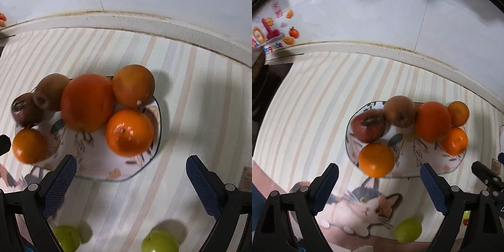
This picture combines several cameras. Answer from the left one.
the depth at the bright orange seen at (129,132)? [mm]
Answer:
167mm.
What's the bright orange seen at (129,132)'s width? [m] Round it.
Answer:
0.06m.
